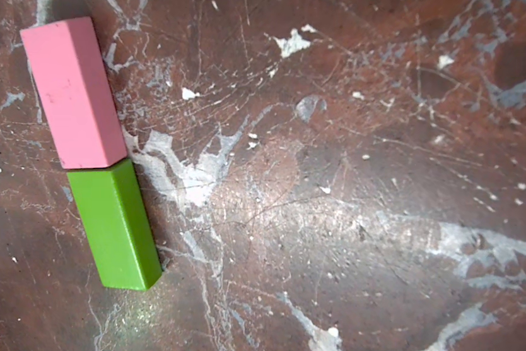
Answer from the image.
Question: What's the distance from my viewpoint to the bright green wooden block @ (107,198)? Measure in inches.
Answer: I'd estimate 7.7 in.

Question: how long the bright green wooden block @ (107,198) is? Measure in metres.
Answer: Around 0.059 m, longest side.

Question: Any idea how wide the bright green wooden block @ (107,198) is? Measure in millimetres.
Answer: Just about 32 mm.

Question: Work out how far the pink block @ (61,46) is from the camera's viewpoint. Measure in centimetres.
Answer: Somewhere near 17.7 cm.

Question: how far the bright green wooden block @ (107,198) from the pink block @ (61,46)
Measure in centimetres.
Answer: ~6.5 cm

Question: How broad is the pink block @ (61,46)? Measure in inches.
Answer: Just about 1.2 in.

